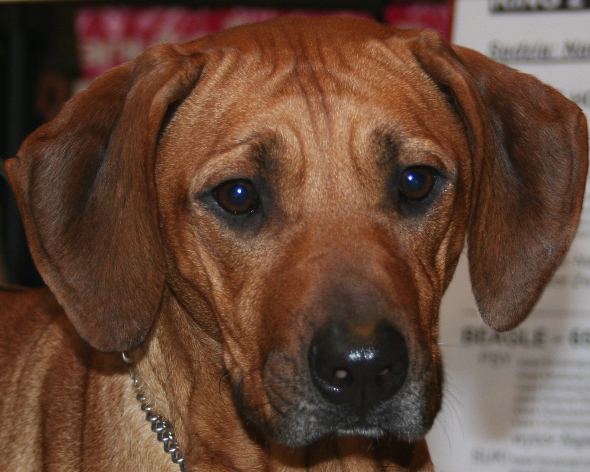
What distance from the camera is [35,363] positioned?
2480mm

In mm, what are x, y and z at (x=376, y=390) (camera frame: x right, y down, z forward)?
(188, 355, 1782)

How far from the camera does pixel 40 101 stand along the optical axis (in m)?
5.28

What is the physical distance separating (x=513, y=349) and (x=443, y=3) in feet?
8.82

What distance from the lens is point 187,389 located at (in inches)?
86.1

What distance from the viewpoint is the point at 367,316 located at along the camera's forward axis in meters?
1.77

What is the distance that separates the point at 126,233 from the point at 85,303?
0.23m

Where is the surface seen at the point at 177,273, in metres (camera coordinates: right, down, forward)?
(-0.33, 0.10, 2.16)

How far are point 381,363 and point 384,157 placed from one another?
564 mm

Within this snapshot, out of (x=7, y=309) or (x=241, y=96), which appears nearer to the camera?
(x=241, y=96)

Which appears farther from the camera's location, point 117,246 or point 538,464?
point 538,464

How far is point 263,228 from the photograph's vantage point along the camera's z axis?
201 cm

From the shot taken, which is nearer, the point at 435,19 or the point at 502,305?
the point at 502,305

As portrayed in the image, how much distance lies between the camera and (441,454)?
3.90 metres

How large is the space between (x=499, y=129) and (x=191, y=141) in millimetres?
910

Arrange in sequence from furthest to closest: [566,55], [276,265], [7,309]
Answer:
[566,55]
[7,309]
[276,265]

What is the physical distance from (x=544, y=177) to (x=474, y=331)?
165 cm

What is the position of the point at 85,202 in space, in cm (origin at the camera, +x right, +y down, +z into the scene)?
(-58, -9, 213)

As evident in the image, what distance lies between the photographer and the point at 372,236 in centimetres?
196

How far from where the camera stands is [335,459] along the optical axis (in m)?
2.24

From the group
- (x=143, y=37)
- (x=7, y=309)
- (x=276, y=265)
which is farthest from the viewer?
(x=143, y=37)

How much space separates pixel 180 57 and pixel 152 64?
8 cm

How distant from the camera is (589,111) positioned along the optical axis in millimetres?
3601
